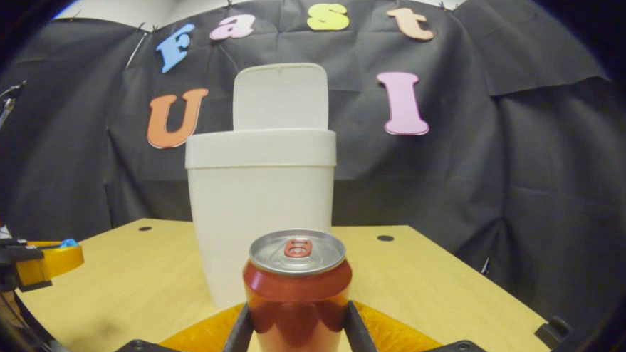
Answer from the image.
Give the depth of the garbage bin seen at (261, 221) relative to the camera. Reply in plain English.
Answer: In this image, the depth of the garbage bin seen at (261, 221) is roughly 266 millimetres.
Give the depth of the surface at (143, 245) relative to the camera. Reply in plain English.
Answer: In this image, the depth of the surface at (143, 245) is roughly 515 millimetres.
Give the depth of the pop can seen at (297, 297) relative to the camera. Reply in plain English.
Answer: In this image, the depth of the pop can seen at (297, 297) is roughly 91 millimetres.
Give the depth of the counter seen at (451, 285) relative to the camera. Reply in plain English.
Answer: In this image, the depth of the counter seen at (451, 285) is roughly 345 millimetres.
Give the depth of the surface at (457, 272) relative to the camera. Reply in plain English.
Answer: In this image, the depth of the surface at (457, 272) is roughly 392 millimetres.
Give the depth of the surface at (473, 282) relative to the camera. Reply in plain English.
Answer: In this image, the depth of the surface at (473, 282) is roughly 336 millimetres.
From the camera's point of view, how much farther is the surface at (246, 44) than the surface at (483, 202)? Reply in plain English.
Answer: Subtracting the depth of the surface at (483, 202) from that of the surface at (246, 44) gives 144 millimetres.
